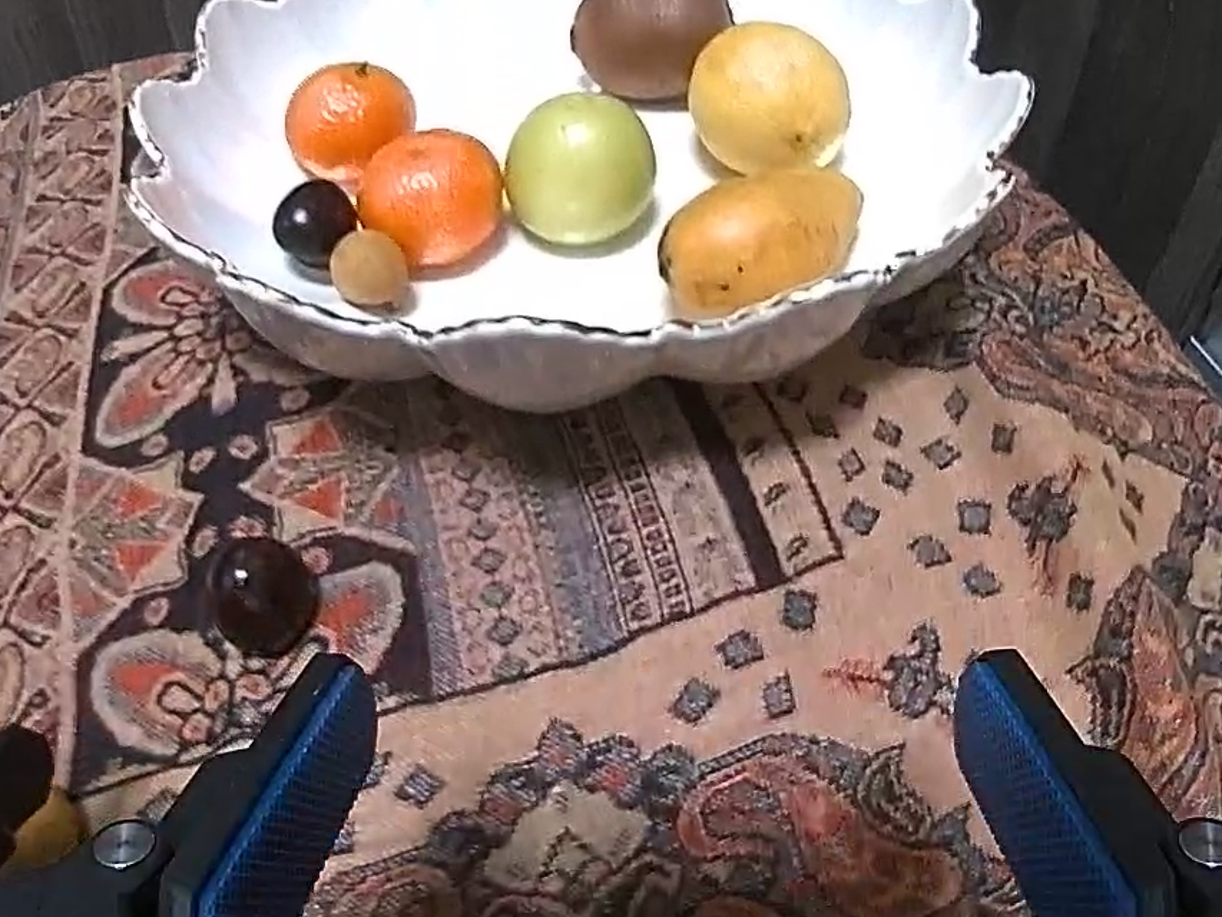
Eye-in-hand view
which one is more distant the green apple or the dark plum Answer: The green apple.
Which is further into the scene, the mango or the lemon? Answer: The lemon.
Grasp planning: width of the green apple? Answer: 46 millimeters.
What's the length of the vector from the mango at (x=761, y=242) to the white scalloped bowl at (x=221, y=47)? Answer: 212 millimeters.
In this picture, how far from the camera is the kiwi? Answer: 302 millimeters.
